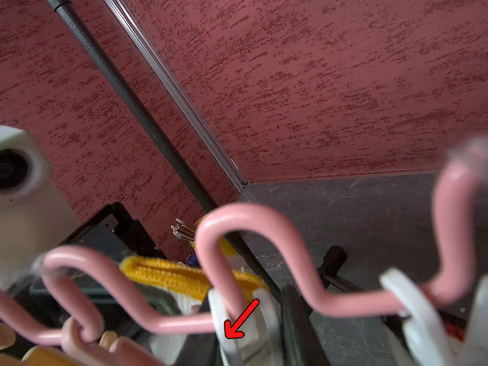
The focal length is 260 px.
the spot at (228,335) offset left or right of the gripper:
0.007 meters left.
